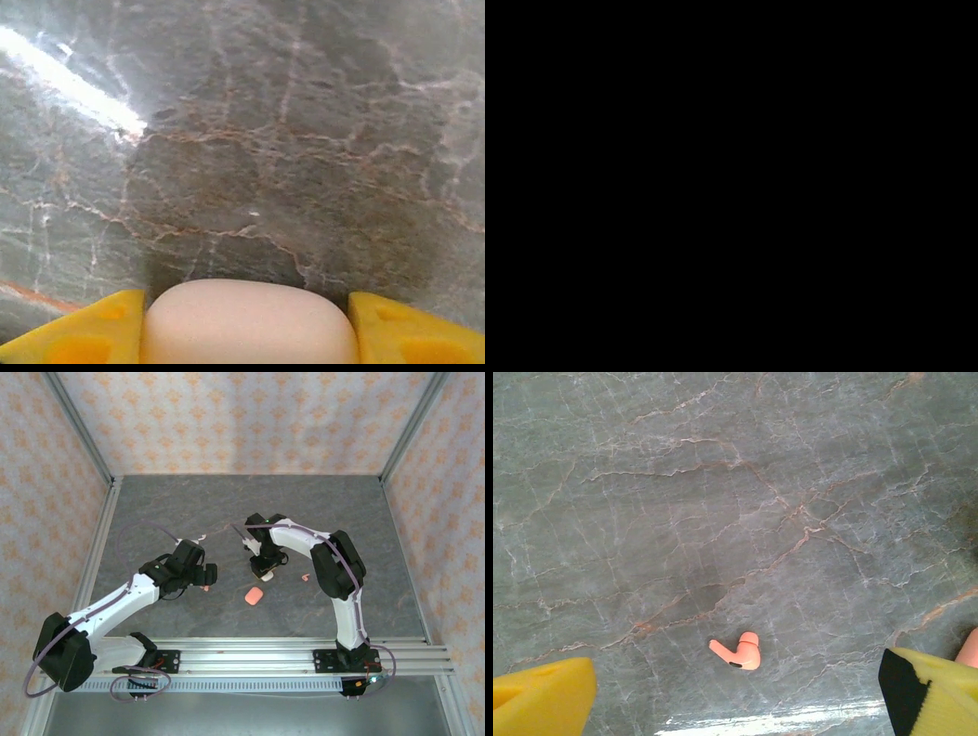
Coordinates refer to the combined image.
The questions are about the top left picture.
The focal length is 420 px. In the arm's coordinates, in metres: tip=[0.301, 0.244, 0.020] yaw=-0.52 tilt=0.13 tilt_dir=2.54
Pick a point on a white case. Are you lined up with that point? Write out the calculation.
White case: pixel (249, 338)
Going straight down, the gripper lands at: (256, 315)
Gap right in the picture ≈ 0.001 m
Gap up in the picture ≈ 0.011 m (as if seen from straight overhead; perspective puts the point's pixel below the landing spot)
Picture right, in the arm's axes = (cos(yaw), sin(yaw)) = (cos(-0.52), sin(-0.52)) = (0.868, -0.497)
Picture up, in the arm's axes = (-sin(yaw), cos(yaw)) = (0.497, 0.868)
Move = gap right × picture right + gap up × picture up = 0.001 × (0.868, -0.497) + 0.011 × (0.497, 0.868) = (0.006, 0.009) m
New position = tip + move = (0.301, 0.244) + (0.006, 0.009) = (0.307, 0.253) m
Length of the move = √(0.006² + 0.009²) = 0.011 m
Lined up (within 0.02 m)? 0.011 < 0.02, so yes
